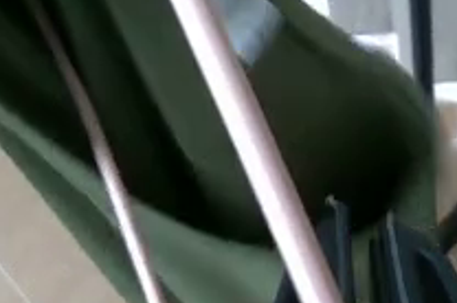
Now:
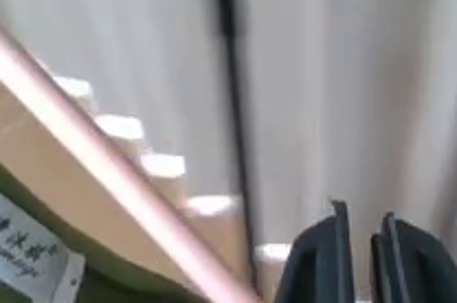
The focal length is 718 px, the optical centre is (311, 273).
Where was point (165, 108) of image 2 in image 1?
out of view
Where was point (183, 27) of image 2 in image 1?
out of view
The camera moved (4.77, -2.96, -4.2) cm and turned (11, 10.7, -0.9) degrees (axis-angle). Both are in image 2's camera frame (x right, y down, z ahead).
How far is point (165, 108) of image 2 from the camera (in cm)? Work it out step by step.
Same point in image 1: out of view, so can't triangulate
Depth ≈ 112.9 cm
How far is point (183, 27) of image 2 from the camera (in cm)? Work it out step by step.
Same point in image 1: out of view, so can't triangulate
Depth ≈ 95.1 cm
